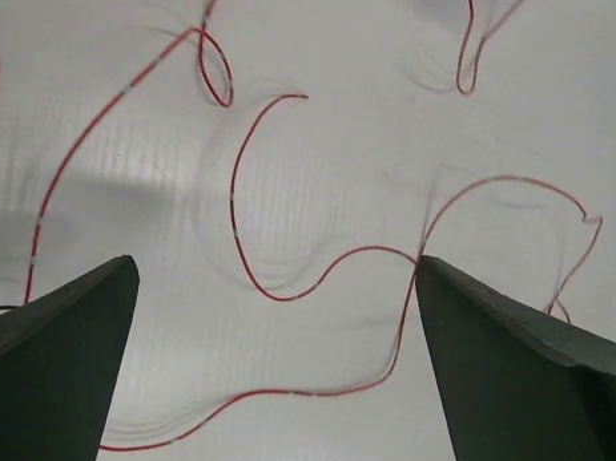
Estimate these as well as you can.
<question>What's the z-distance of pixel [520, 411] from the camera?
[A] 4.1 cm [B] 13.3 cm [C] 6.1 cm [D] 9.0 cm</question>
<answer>[D] 9.0 cm</answer>
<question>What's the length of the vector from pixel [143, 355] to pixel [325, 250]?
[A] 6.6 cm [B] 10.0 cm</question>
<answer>[B] 10.0 cm</answer>
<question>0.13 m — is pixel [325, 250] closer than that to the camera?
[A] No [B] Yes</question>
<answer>[A] No</answer>
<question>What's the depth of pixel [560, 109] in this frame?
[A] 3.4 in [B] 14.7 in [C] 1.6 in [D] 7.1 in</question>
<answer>[B] 14.7 in</answer>
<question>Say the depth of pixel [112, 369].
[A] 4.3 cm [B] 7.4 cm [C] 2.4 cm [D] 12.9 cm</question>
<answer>[D] 12.9 cm</answer>
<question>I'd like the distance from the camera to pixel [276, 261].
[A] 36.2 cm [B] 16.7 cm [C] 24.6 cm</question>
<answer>[C] 24.6 cm</answer>
